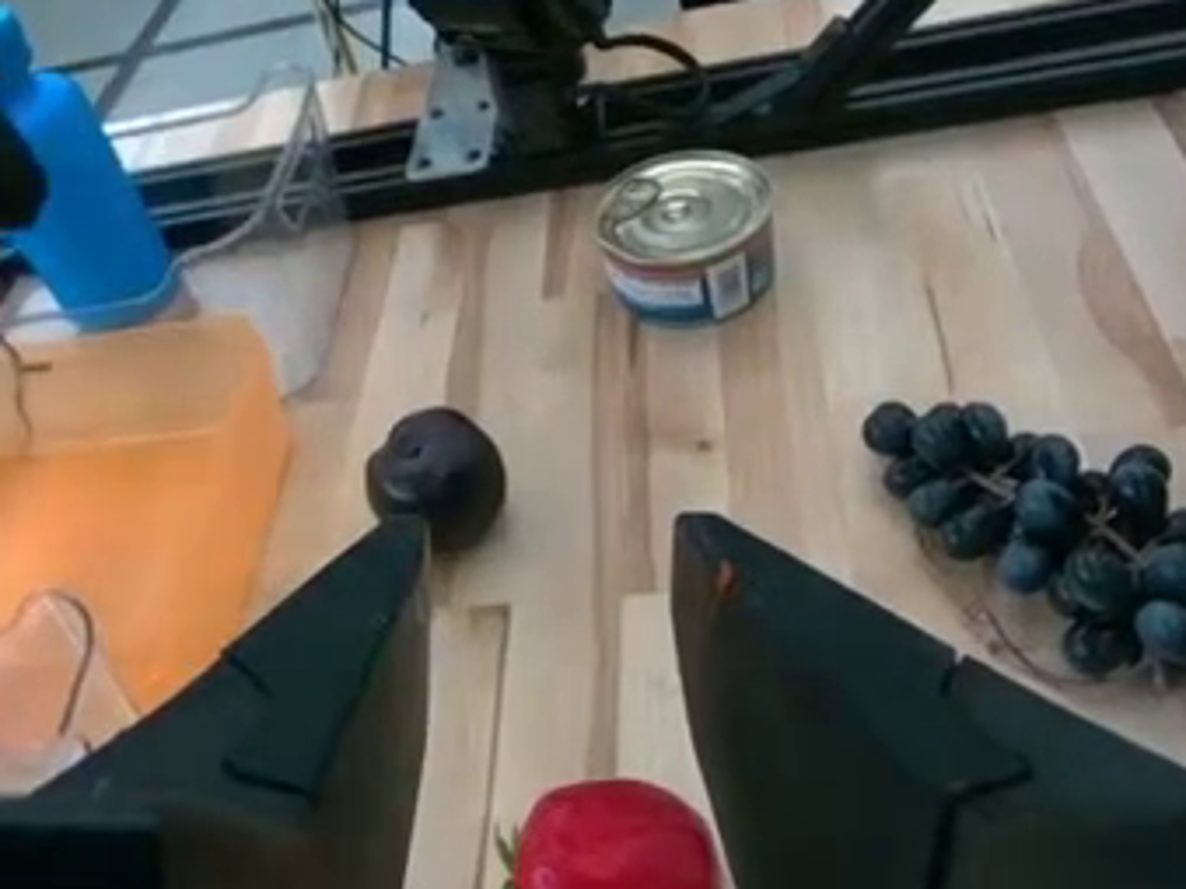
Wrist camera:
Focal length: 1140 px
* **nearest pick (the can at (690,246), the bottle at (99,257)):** the can
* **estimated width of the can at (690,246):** 0.079 metres
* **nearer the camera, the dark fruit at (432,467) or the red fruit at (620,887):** the red fruit
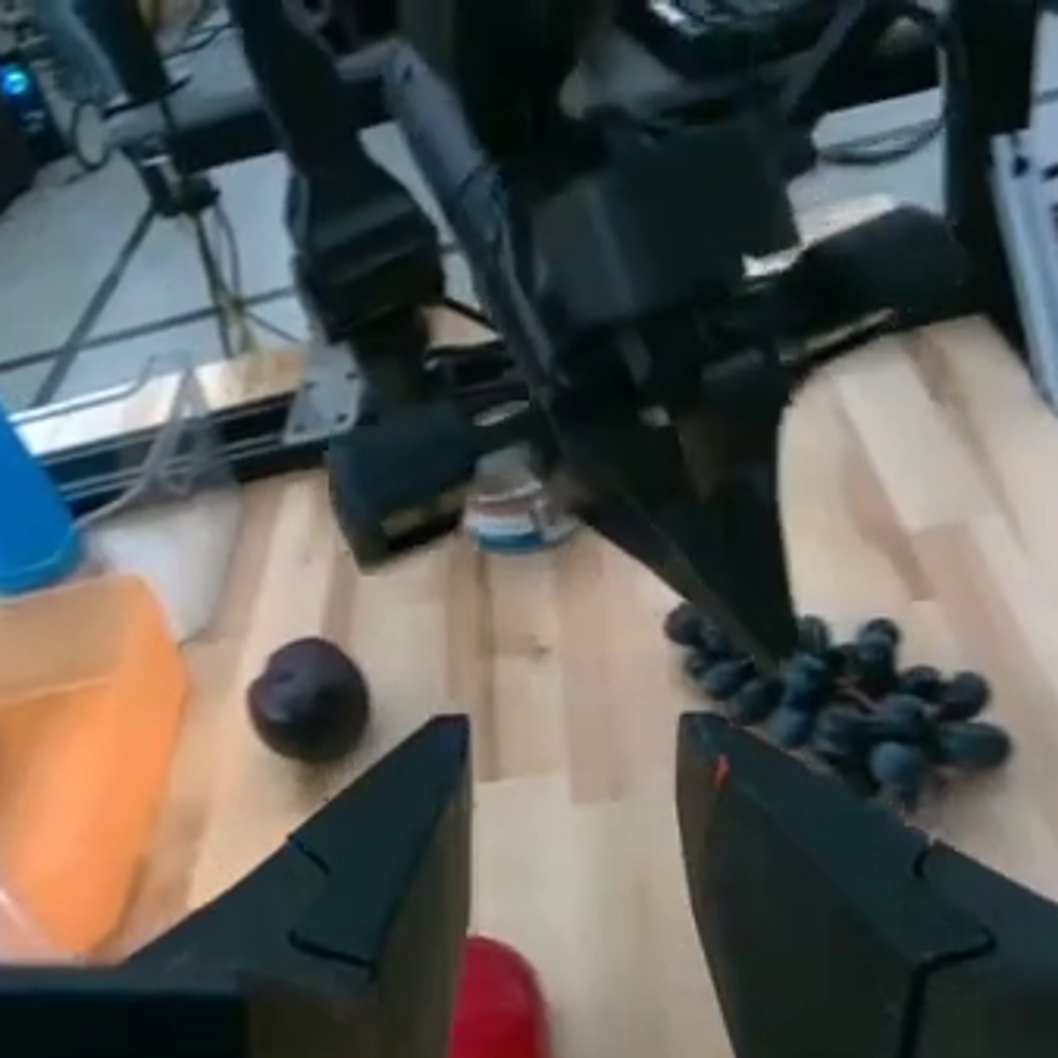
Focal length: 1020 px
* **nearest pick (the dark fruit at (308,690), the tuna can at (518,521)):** the dark fruit
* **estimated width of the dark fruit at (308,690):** 0.055 metres
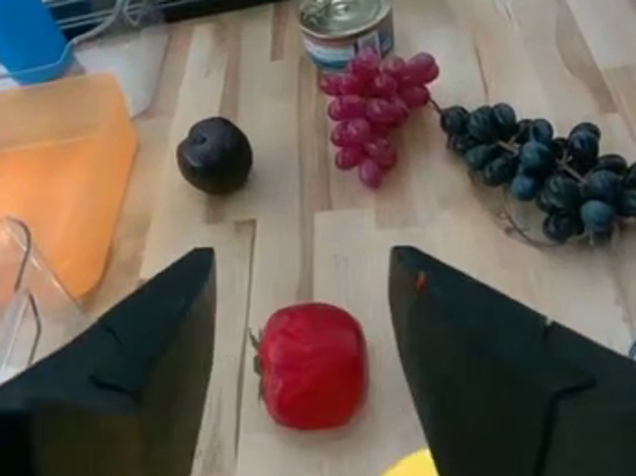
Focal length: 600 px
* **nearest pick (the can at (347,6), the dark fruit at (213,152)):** the dark fruit
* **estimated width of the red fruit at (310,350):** 0.056 metres
